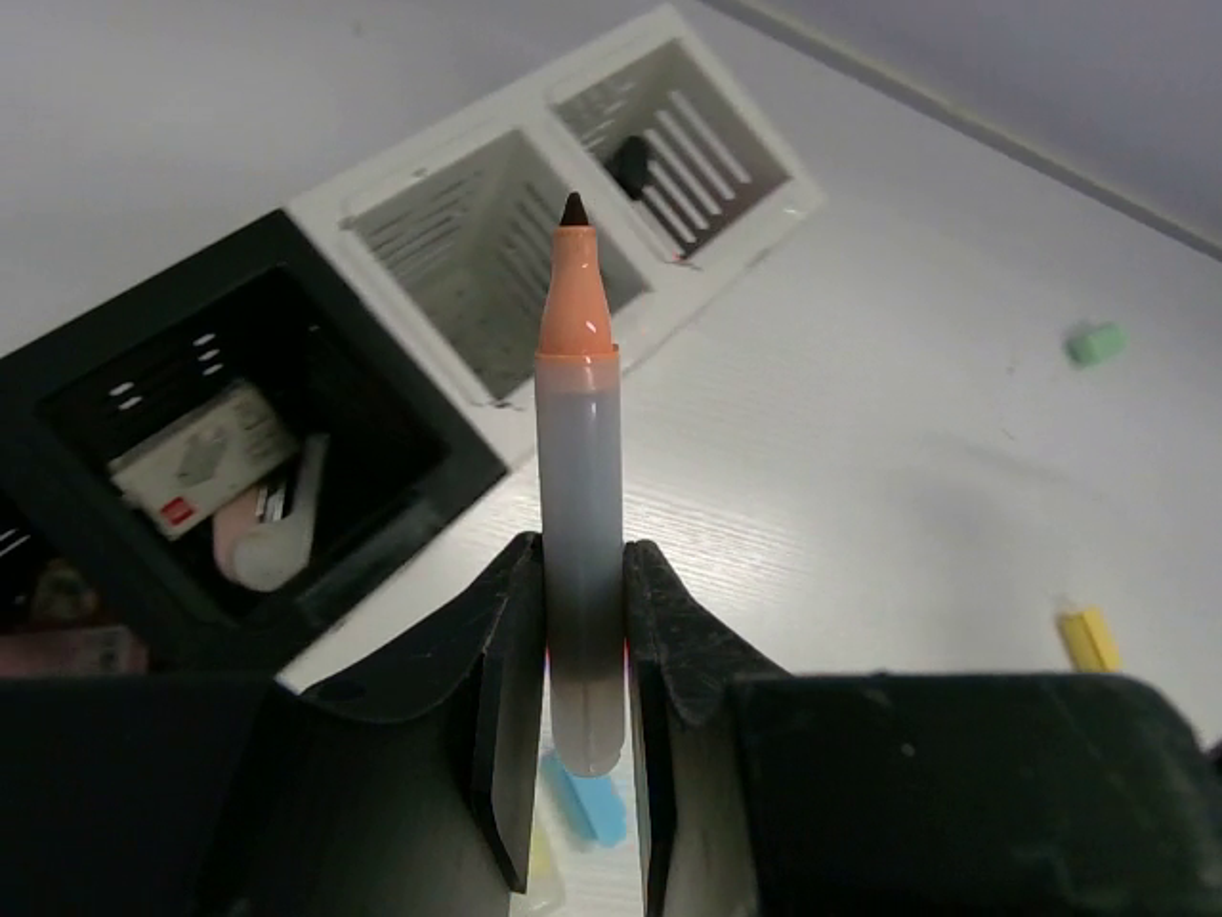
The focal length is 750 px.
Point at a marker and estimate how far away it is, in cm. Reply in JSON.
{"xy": [579, 354], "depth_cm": 11.6}
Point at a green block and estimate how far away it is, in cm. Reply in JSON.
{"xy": [1104, 342], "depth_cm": 54.2}
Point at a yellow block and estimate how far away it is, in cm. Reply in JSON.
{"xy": [1093, 650], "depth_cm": 46.1}
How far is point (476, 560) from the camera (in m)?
0.347
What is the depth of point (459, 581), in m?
0.341
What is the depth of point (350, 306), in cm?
22.1
